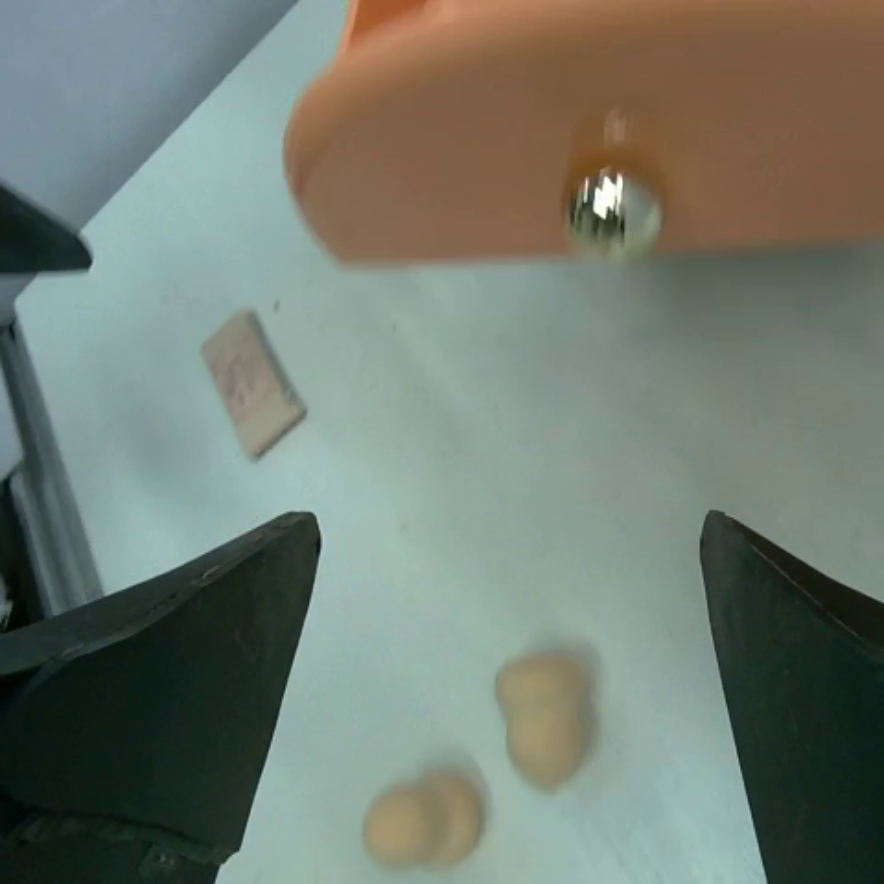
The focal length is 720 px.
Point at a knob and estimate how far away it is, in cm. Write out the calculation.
Position in the image: (614, 212)
Endpoints: (572, 201), (659, 230)
Size in the image = √((659 - 572)² + (230 - 201)²) = 92 px
True size ≈ 1.9 cm
Depth = focal length × true size / size in the image = 720 × 1.9 / 92 = 14.9 cm
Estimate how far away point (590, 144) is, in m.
0.147
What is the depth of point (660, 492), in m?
0.340
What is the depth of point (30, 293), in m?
0.630
